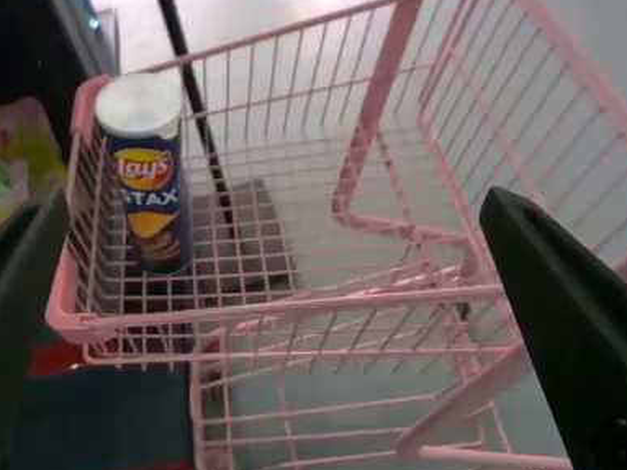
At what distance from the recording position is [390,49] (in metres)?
0.657

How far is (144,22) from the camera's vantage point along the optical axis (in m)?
1.857

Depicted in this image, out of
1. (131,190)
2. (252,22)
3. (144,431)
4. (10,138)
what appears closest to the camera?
(131,190)

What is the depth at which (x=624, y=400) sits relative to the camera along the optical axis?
0.275ft

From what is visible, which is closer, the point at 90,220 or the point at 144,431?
the point at 90,220

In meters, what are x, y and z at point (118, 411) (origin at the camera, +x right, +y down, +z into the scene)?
(-0.364, 0.331, 0.961)

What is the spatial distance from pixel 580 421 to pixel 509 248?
3.5cm

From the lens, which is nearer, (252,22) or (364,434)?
(364,434)

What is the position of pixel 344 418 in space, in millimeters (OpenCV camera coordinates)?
(53, 343, 1031)

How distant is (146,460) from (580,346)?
3.196 feet

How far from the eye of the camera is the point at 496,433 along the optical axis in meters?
1.036

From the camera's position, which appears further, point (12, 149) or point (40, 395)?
point (40, 395)

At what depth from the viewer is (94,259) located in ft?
1.581

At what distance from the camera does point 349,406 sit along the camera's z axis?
1.019 m

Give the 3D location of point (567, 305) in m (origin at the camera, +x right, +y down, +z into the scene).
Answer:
(0.042, 0.012, 0.097)

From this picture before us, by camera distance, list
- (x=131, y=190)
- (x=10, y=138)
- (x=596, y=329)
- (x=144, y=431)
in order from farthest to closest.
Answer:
(x=144, y=431) → (x=10, y=138) → (x=131, y=190) → (x=596, y=329)

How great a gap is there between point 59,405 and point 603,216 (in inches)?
49.12

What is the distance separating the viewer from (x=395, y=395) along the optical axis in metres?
1.065

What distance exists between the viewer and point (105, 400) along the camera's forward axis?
3.183ft

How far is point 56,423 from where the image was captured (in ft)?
3.119

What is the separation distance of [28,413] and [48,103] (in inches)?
25.81

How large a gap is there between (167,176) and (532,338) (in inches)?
14.66

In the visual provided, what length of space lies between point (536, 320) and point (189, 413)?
3.102 ft
